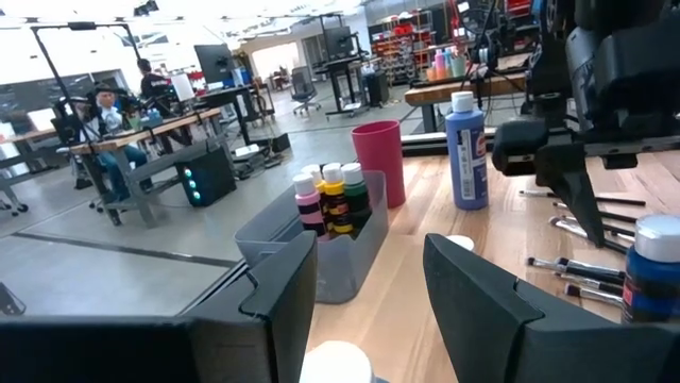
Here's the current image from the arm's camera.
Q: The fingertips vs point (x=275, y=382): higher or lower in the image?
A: In the image, the fingertips appear higher than point (x=275, y=382).
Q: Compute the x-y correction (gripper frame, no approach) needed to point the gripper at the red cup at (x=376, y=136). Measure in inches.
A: The in-plane displacement from the gripper axis to the red cup at (x=376, y=136) amounts to 1.5 in right and 1.5 in down.
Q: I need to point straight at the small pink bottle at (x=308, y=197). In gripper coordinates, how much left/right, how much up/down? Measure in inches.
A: Go 2.2 in left and 4.1 in down.
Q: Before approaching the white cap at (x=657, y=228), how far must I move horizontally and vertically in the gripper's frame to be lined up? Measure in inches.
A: The gripper should go 7.1 in right and 1.3 in down.
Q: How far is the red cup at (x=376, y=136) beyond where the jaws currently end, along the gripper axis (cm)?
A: 41.1 cm forward.
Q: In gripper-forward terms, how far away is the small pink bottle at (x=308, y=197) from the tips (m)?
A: 0.330 m.
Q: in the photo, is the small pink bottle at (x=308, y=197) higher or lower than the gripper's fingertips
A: The small pink bottle at (x=308, y=197) is higher in the photo.
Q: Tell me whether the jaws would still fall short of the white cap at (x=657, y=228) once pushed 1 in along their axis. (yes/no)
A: yes
